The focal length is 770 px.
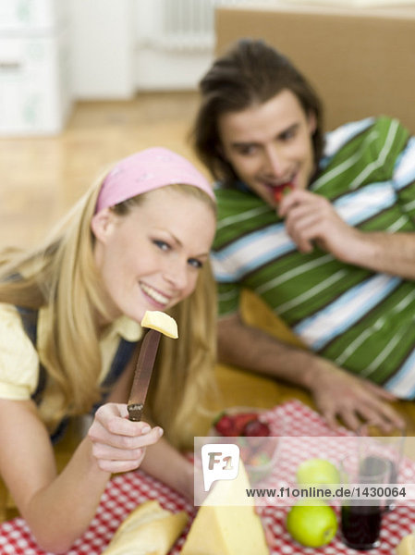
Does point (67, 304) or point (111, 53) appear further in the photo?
point (111, 53)

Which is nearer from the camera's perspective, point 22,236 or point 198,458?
point 198,458

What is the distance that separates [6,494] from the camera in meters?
1.46

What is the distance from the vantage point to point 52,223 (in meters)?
3.01

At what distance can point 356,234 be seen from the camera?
64.7 inches

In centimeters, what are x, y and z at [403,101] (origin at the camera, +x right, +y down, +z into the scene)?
(51, -46, 203)

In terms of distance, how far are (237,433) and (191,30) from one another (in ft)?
14.5

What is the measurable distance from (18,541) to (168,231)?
554 mm

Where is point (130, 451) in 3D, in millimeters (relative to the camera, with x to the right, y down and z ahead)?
(-90, 206, 914)

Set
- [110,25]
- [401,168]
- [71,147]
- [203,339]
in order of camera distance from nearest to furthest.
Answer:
[203,339]
[401,168]
[71,147]
[110,25]

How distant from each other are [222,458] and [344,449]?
1.77ft

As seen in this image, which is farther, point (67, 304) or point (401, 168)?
point (401, 168)

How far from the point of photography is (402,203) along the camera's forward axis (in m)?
1.76

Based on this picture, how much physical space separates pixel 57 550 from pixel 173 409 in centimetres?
41

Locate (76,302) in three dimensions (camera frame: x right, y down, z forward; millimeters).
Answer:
(-218, 41, 1288)

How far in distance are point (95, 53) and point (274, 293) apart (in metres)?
3.92

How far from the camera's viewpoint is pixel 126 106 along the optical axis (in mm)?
5285

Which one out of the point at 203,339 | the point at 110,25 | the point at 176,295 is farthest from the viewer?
the point at 110,25

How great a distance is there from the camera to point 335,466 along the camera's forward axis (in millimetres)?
1329

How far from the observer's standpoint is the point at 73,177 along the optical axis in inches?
145

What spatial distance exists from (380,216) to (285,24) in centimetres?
69

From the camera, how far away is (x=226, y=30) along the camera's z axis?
2215 millimetres

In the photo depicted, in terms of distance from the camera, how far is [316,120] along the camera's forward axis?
70.4 inches
